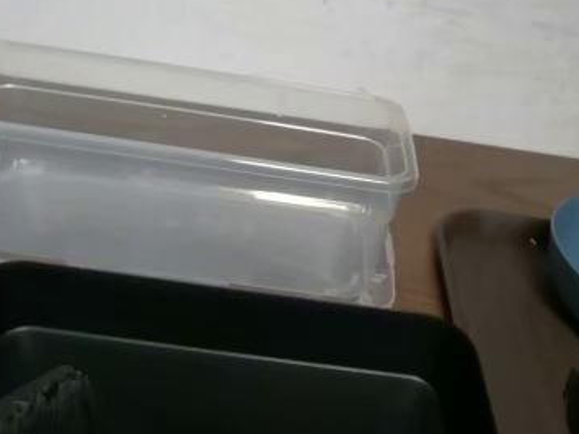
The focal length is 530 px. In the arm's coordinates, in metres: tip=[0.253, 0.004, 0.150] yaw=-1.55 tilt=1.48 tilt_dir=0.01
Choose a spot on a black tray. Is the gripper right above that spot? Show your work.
Black tray: at (274, 397)
Where the gripper would land: below the image
Offset right in the image ~ -0.001 m
Offset up in the image ~ 0.126 m
Image right, in the arm's axes = (cos(yaw), sin(yaw)) = (cos(-1.55), sin(-1.55)) = (0.021, -1.000)
Image up, in the arm's axes = (-sin(yaw), cos(yaw)) = (1.000, 0.021)
Move = offset right * image right + offset up * image up = -0.001 * (0.021, -1.000) + 0.126 * (1.000, 0.021) = (0.126, 0.004) m
Target = tip + move = (0.253, 0.004) + (0.126, 0.004) = (0.379, 0.008) m
Distance to move = sqrt(0.126**2 + 0.004**2) = 0.126 m
Lined up (within 0.02 m)? 0.126 >= 0.02, so no
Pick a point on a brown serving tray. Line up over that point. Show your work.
Brown serving tray: at (506, 309)
Where the gripper would land: below the image
Offset right in the image ~ 0.156 m
Offset up in the image ~ 0.217 m
Image right, in the arm's axes = (cos(yaw), sin(yaw)) = (cos(-1.55), sin(-1.55)) = (0.021, -1.000)
Image up, in the arm's axes = (-sin(yaw), cos(yaw)) = (1.000, 0.021)
Move = offset right * image right + offset up * image up = 0.156 * (0.021, -1.000) + 0.217 * (1.000, 0.021) = (0.220, -0.151) m
Target = tip + move = (0.253, 0.004) + (0.220, -0.151) = (0.473, -0.147) m
Distance to move = sqrt(0.220**2 + (-0.151)**2) = 0.267 m
Already lined up (within 0.02 m)? 0.267 >= 0.02, so no
